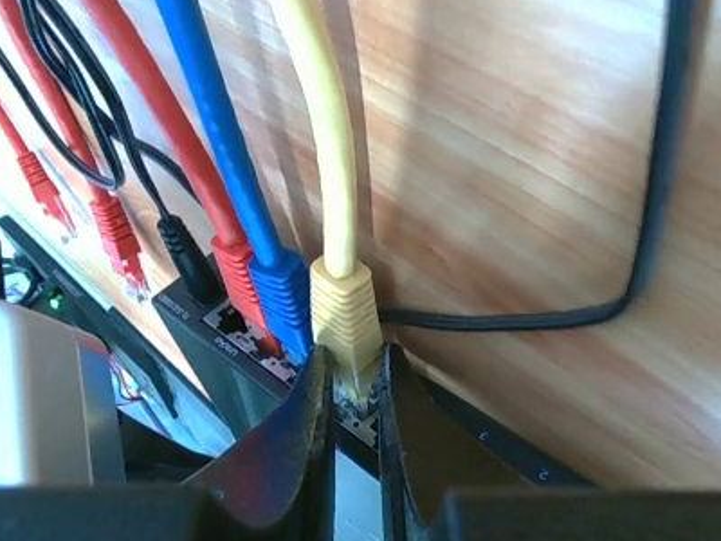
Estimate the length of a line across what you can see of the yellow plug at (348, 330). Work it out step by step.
True size ≈ 1.3 cm
Edges: (314, 333), (379, 329)
Size in pixels = √((379 - 314)² + (333 - 329)²) = 65 px
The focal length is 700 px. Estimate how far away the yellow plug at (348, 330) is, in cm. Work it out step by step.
Depth = focal length · true size / size in pixels = 700 · 1.3 / 65 = 14.0 cm
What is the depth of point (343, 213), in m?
0.116
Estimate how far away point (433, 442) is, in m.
0.092
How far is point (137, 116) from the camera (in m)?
0.183
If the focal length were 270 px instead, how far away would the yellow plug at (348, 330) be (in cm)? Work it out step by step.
Depth = focal length · true size / size in pixels = 270 · 1.3 / 65 = 5.4 cm
